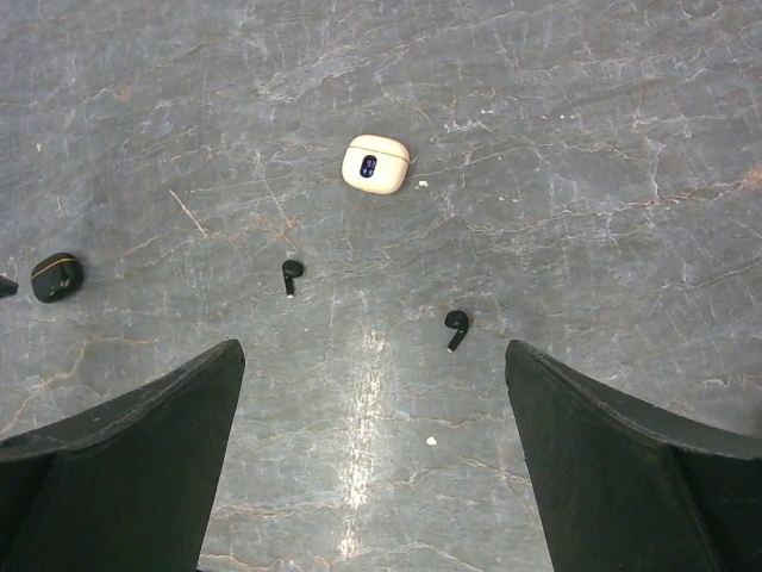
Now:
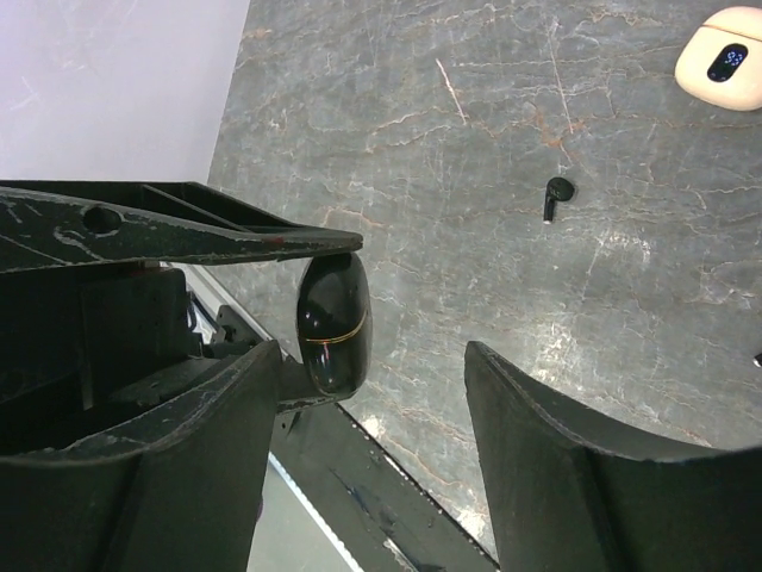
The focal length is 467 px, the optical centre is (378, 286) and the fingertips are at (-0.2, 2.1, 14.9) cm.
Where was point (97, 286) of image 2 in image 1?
out of view
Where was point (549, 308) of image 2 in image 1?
[310, 363]
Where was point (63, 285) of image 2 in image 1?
out of view
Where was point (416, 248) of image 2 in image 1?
[185, 352]
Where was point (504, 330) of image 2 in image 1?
[281, 396]
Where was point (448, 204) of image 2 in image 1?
[206, 304]
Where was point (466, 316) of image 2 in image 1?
[245, 397]
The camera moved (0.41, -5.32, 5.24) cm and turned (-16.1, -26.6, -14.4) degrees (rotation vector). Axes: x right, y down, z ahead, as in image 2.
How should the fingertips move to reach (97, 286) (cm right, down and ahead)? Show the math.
Same point in image 1: out of view, so can't triangulate
Depth ≈ 15.6 cm
Right of the camera = (x − centre x) × depth / focal length = (97 − 378) × 15.6 / 467 = -9.4 cm
Down from the camera = (y − centre y) × depth / focal length = (286 − 286) × 15.6 / 467 = 0.0 cm
From the fingertips = (right, down, depth) − fingertips = (-9.4, 0.0, 15.6) − (-0.2, 2.1, 14.9) = (-9.2, -2.1, 0.7) cm
Is that point where the fingertips would close? no
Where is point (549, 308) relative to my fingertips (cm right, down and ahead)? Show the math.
Same point in image 1: (310, 363)
Lens distortion: small
Corrected for the turn = (310, 363) rotated by (16.1, 26.6, 14.4) degrees = (531, 239)
Shift in y = 239 − 308 = -69 px
Pixels from centre = 239 − 286 = -47 px
Depth = (focal length × move down − pixels from centre × move ahead) / shift = (467 × (-5.32) − (-47) × 5.24) / (-69) = (-2484.44 − (-246.28)) / (-69) = -2238.16 / (-69) = 32.4 cm
Right of the camera = (x − centre x) × depth / focal length = (549 − 378) × 32.4 / 467 = 11.9 cm
Down from the camera = (y − centre y) × depth / focal length = (308 − 286) × 32.4 / 467 = 1.5 cm
From the fingertips = (right, down, depth) − fingertips = (11.9, 1.5, 32.4) − (-0.2, 2.1, 14.9) = (12.1, -0.6, 17.5) cm
Is that point where the fingertips would close? no
